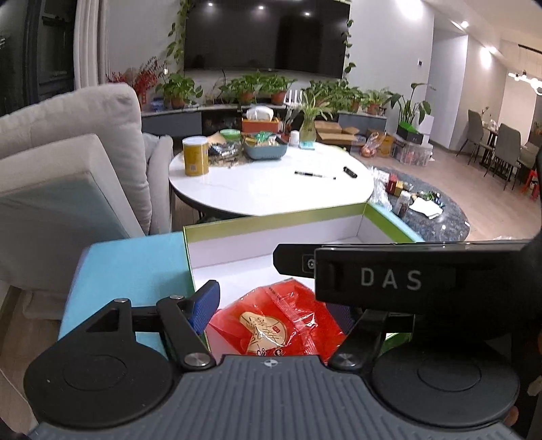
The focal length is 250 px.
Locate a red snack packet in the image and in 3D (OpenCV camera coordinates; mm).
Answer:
[278, 321], at (6, 80, 207)

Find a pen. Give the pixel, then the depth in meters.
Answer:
(314, 175), 0.853 meters

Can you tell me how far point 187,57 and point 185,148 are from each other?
168.7 cm

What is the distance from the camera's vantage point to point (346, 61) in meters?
2.186

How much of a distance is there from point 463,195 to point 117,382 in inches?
114.05

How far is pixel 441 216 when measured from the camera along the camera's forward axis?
86.7 centimetres

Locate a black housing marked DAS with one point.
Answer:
(386, 277)

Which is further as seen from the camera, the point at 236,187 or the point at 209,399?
the point at 236,187

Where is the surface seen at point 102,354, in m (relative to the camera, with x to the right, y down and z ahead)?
(-0.048, 0.036, 0.053)

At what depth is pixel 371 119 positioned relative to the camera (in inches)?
95.71

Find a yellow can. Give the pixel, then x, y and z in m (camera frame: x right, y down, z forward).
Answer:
(195, 156), at (-0.239, -0.227, 0.759)

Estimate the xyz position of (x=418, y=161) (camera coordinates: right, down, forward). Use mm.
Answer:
(1640, -742, 2433)

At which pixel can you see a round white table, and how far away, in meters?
[271,193], 0.727 meters

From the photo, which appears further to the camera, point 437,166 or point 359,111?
point 437,166

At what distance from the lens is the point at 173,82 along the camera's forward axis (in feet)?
5.821

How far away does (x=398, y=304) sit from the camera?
67 millimetres

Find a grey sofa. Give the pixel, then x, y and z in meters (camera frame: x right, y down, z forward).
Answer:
(84,152), at (-0.246, -0.100, 0.257)

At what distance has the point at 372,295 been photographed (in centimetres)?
7.4

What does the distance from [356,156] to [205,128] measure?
4.744 feet

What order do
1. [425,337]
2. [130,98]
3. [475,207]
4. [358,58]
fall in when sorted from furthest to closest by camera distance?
[358,58] > [475,207] > [130,98] > [425,337]

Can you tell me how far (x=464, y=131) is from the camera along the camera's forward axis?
3.178 metres

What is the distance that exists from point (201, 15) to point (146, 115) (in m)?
1.041

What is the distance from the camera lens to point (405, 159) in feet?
7.826
